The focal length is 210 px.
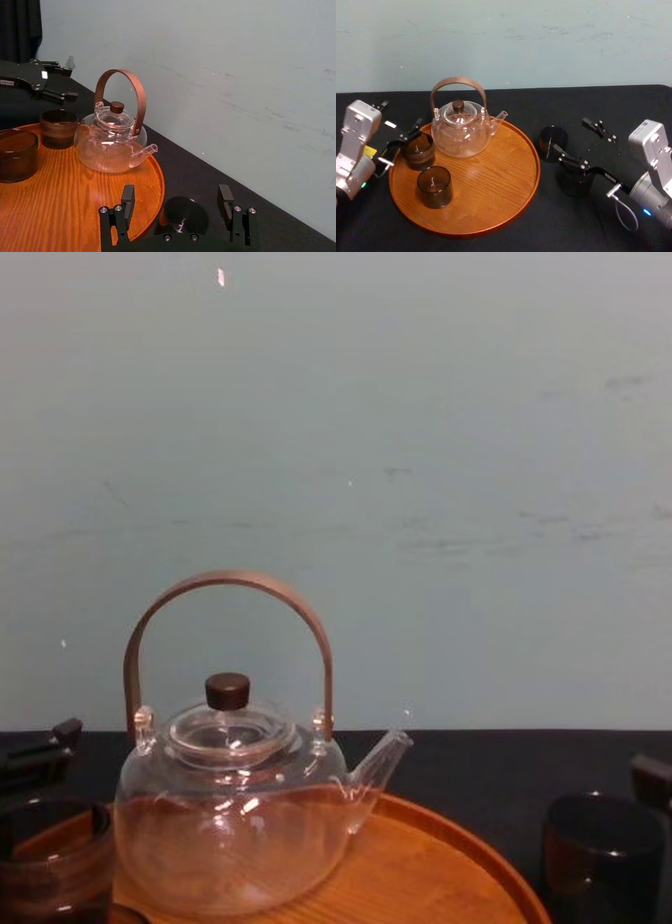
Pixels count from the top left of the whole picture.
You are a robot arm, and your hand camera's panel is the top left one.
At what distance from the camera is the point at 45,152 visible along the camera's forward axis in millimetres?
399

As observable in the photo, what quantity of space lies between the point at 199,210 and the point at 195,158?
0.23 metres

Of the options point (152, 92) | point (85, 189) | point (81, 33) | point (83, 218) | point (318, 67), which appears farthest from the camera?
point (81, 33)

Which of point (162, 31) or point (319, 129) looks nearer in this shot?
point (319, 129)

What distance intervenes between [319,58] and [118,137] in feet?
1.29

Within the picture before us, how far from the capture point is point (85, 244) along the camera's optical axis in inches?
10.45

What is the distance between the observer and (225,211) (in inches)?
6.16

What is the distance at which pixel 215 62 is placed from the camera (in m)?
0.49

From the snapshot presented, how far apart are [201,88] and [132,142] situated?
0.785ft

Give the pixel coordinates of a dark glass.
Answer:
(184, 216)

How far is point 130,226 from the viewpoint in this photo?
1.006 feet

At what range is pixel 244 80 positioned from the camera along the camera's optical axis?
0.46 metres

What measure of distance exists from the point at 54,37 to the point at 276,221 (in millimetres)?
993

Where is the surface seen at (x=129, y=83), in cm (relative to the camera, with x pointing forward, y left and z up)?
(65.5, 12.6, 14.6)

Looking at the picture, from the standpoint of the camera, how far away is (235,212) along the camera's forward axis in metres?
0.15

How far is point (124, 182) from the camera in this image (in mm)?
384

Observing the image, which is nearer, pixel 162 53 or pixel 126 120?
pixel 126 120

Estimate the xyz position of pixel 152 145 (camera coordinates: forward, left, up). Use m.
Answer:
(0.366, 0.029, -0.029)
